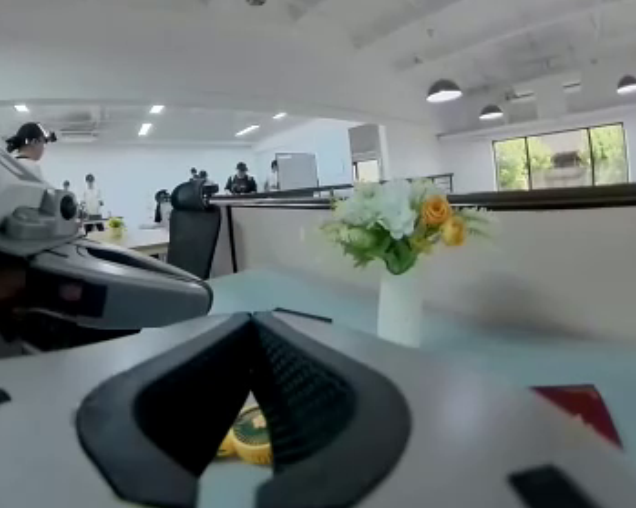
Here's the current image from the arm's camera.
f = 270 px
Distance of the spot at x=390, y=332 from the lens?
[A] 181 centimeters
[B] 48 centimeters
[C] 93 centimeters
B
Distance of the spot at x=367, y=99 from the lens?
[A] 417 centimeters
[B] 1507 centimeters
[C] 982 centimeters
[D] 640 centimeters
A
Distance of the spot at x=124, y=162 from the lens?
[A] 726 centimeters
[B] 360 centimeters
B
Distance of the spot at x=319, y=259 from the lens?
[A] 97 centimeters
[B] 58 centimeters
A
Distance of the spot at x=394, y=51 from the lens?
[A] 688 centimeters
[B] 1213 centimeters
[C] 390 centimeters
C
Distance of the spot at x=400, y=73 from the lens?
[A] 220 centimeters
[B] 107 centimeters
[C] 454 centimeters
C
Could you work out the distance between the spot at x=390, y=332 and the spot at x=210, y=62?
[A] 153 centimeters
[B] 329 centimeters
B
